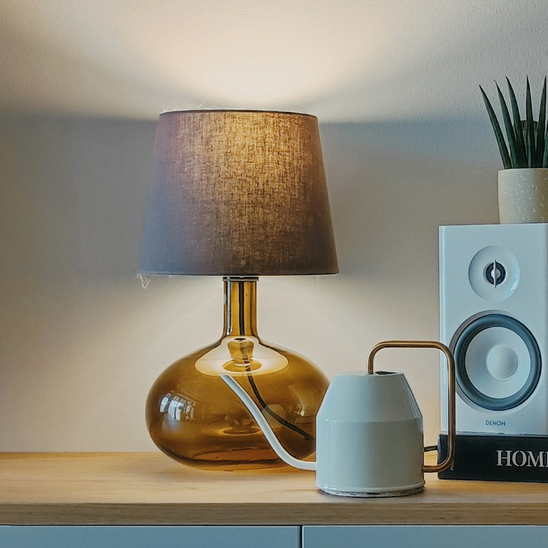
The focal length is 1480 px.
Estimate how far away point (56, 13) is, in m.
1.906
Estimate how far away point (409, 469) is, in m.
1.542
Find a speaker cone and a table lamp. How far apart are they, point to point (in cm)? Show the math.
Speaker cone: pixel (495, 361), depth ≈ 162.5 cm
Table lamp: pixel (236, 239), depth ≈ 166.5 cm
Difference across the image ≈ 32.0 cm
Depth difference = 166.5 - 162.5 = 4.0 cm
Straight-line distance = √(difference across the image² + depth difference²) = √(32.0² + 4.0²) = 32.2 cm
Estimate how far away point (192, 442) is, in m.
1.688
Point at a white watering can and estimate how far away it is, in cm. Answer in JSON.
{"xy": [366, 430], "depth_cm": 153.1}
